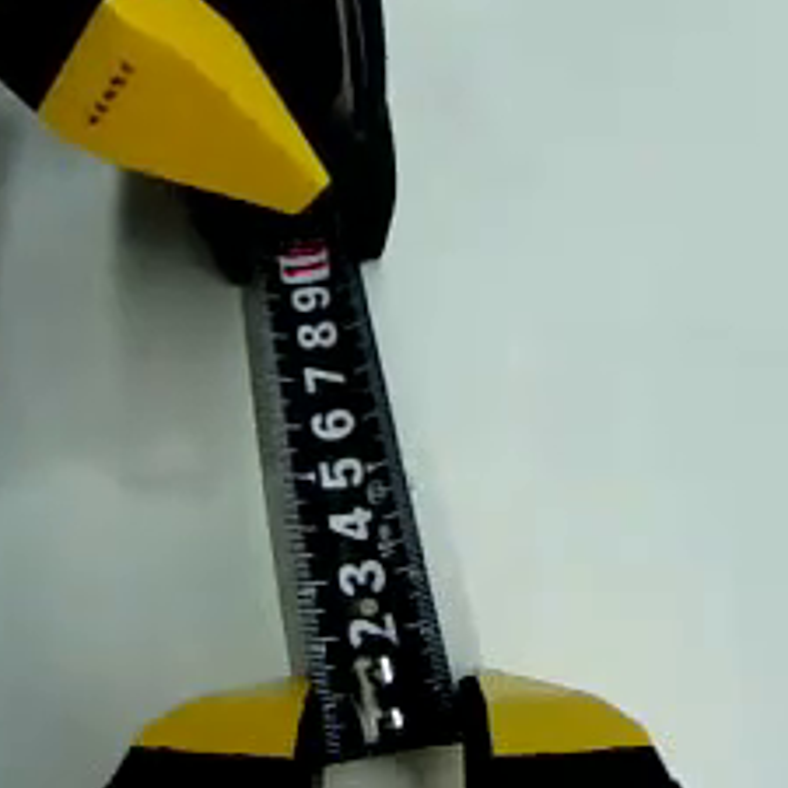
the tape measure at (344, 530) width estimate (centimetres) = 2.4
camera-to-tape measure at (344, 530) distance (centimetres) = 12.3
